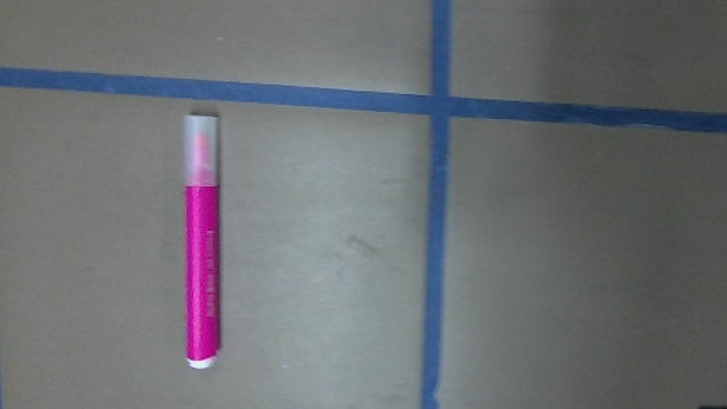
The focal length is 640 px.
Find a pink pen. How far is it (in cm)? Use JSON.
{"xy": [201, 129], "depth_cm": 33.2}
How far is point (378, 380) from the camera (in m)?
0.354
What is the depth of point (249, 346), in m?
0.352
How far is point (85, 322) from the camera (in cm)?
35.0
